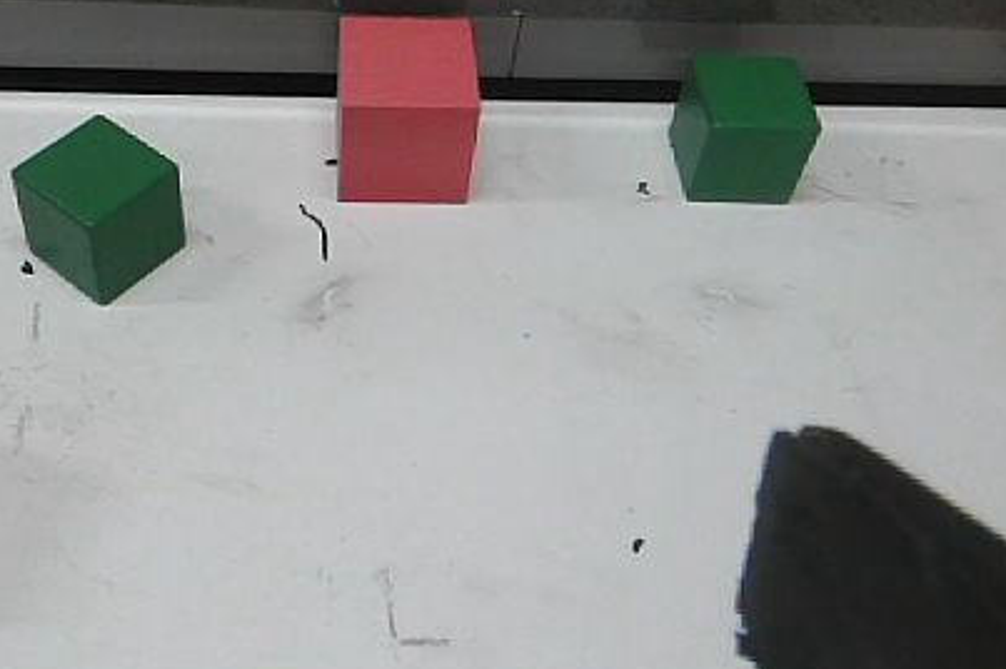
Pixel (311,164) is 0.00 m above the table.
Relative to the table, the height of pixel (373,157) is 0.03 m.
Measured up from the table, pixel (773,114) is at 0.05 m.
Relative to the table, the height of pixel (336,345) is 0.00 m.
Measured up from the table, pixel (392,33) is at 0.06 m.
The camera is 0.40 m above the table.
